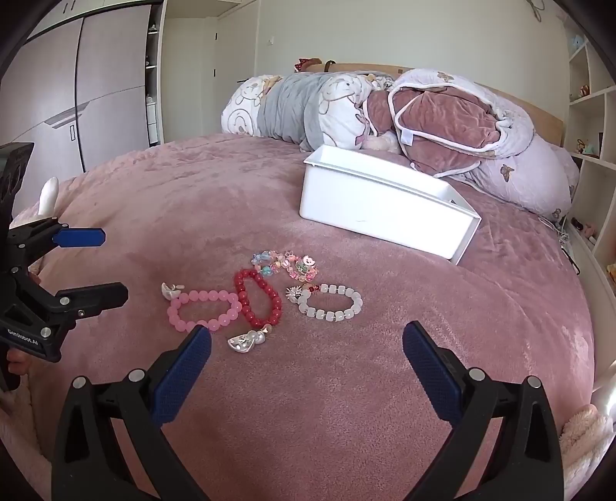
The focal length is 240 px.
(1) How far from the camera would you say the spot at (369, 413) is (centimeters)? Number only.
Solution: 15.3
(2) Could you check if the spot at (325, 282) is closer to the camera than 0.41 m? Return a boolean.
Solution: true
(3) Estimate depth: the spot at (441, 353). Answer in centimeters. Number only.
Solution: 7.4
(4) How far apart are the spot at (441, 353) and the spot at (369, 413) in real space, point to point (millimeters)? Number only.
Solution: 118
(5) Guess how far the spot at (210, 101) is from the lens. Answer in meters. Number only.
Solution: 2.368
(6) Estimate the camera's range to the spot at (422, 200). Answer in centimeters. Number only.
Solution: 31.5
